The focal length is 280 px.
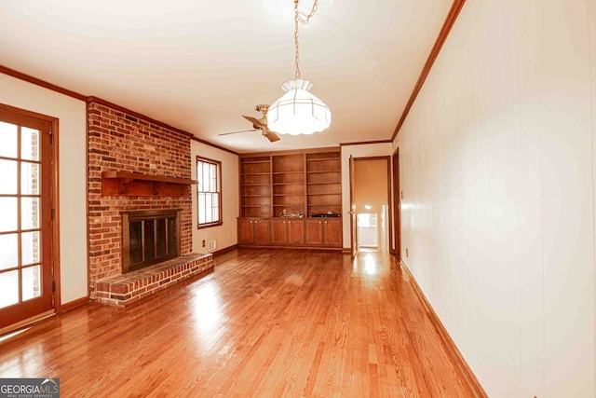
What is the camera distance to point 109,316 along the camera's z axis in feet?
9.73

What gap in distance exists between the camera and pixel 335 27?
2082 mm

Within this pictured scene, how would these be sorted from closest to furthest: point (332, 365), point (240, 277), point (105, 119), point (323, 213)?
point (332, 365) < point (105, 119) < point (240, 277) < point (323, 213)

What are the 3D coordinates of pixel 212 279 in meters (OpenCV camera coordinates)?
(-1.32, 1.24, 4.30)

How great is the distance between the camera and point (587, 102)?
84 cm

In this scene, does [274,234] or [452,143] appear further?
[274,234]

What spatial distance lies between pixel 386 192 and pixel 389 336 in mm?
5152

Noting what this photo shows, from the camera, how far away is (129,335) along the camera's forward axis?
8.28 feet

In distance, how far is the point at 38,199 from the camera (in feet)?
9.64

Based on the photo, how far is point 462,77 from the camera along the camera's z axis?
1.83 meters

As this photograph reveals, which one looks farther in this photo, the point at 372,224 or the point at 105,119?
the point at 372,224

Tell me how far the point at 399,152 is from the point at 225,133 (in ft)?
10.3

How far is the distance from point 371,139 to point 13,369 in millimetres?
5871

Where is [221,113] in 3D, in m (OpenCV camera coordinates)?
(-1.13, -1.27, 4.09)

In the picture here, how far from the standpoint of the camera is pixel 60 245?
3.11 meters

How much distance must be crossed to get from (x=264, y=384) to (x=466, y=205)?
1761 millimetres

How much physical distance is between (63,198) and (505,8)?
13.7ft

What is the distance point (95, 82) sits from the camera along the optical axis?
2.98m

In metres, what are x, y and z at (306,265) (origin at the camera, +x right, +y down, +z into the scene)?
(0.16, 1.22, 5.12)

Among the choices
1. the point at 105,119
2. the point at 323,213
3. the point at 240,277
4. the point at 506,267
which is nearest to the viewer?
the point at 506,267

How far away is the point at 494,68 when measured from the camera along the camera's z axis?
139cm

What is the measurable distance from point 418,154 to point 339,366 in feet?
8.09

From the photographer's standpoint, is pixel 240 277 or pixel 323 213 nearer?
pixel 240 277
